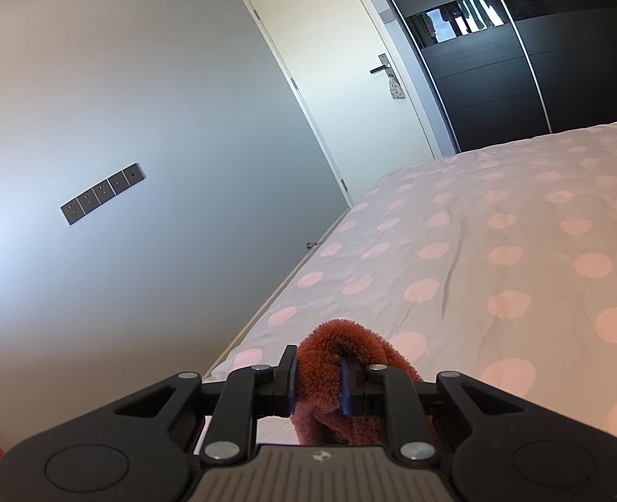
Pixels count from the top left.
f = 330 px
pixel (x=377, y=196) z-depth: 1225 mm
depth at pixel (x=444, y=386): 81 mm
pixel (x=411, y=249) distance from pixel (x=249, y=48): 2025 mm
pixel (x=410, y=202) observed depth: 1011 mm
camera depth of pixel (x=249, y=48): 2007 mm
measured depth of pixel (x=267, y=343): 683 mm
